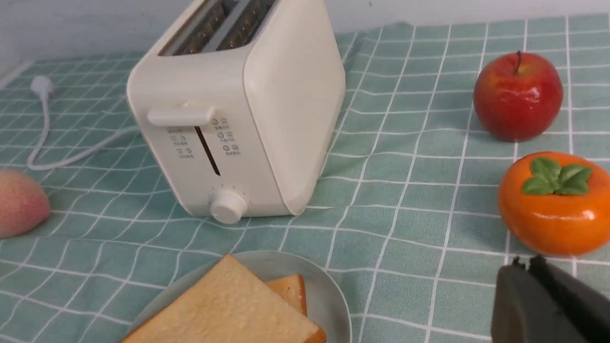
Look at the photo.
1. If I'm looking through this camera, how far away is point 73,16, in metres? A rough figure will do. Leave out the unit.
0.97
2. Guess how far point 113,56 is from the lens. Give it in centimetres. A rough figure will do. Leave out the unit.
97
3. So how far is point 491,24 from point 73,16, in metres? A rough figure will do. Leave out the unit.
0.75
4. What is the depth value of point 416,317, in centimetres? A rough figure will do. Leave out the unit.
37
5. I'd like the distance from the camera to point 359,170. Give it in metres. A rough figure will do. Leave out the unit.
0.51
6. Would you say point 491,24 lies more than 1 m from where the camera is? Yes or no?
no
